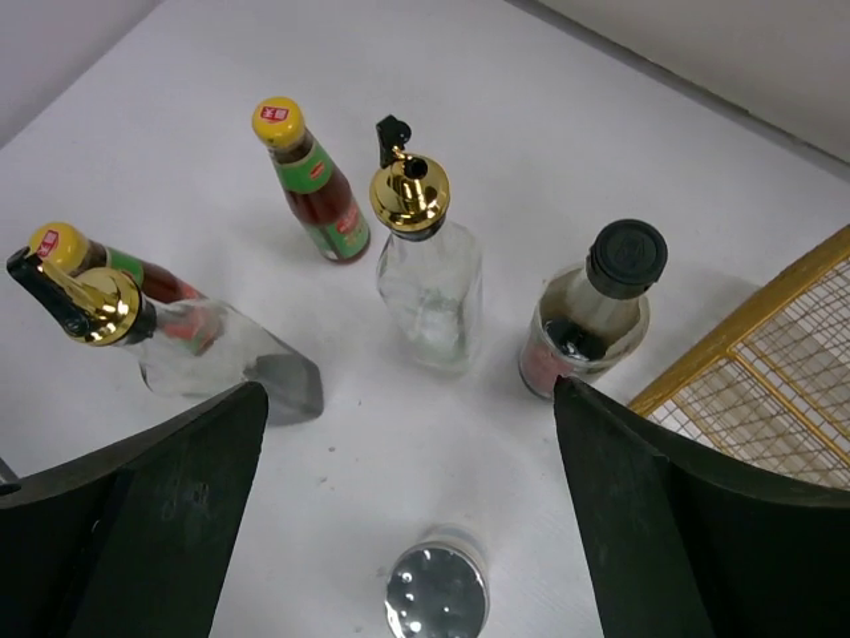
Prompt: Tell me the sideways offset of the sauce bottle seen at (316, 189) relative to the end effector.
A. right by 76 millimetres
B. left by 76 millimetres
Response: B

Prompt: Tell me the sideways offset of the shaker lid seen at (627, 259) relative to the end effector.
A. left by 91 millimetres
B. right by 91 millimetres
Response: B

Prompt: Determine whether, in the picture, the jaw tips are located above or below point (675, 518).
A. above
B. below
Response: A

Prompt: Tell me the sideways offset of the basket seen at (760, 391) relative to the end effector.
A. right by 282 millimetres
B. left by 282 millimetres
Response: A

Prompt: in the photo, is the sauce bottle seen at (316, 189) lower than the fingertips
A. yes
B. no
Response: B

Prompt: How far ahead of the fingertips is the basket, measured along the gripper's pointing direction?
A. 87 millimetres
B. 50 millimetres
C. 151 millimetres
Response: C

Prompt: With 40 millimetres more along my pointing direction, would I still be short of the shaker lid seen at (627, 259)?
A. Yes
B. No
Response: A

